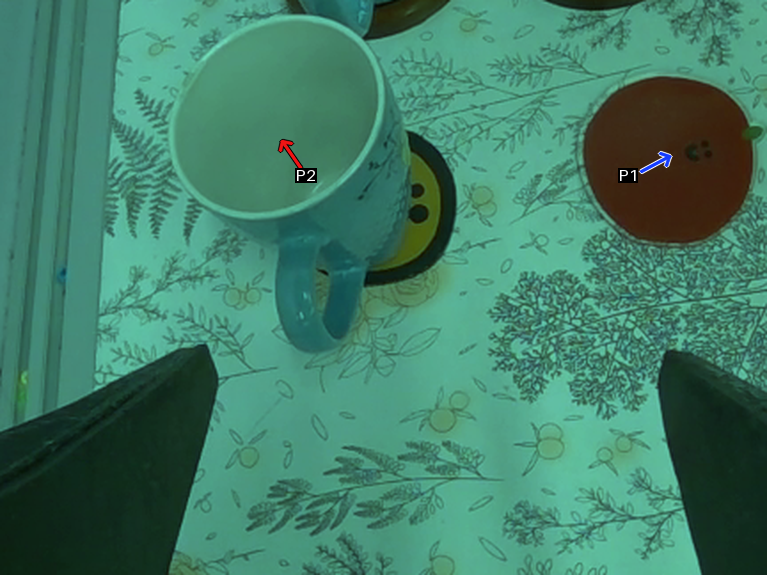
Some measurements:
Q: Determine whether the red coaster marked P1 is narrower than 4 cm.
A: Nope.
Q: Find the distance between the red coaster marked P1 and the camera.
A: Around 35.3 cm.
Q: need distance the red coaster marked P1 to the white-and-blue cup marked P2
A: Around 17.6 cm.
